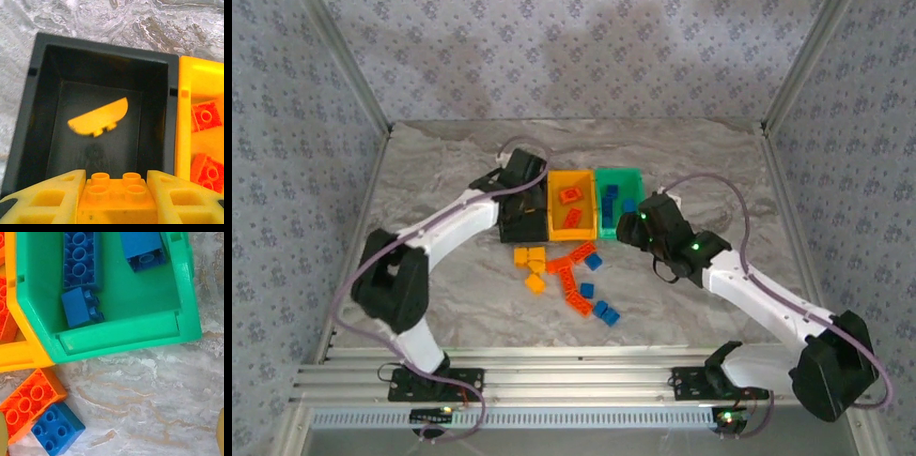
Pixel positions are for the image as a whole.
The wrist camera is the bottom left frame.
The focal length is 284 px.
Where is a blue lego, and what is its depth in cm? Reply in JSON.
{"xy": [58, 429], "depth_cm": 23.0}
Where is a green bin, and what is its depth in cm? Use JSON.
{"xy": [101, 251], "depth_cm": 27.2}
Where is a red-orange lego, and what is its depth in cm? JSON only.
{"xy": [30, 400], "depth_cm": 24.8}
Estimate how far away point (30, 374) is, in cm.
27.8
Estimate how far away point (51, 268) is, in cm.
24.3
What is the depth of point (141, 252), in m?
0.230
